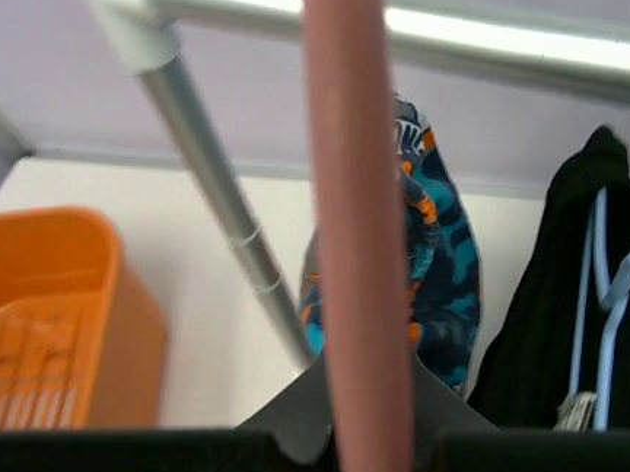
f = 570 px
The camera sees the black shorts at 559,295 at a depth of 298 mm.
Going straight from the black shorts at 559,295 to the rail at 515,38 covers 190 mm.
The z-distance from the camera to the rail at 515,38 is 148 mm.
Seen from the camera, pixel 282,168 lies at a depth of 803 mm.
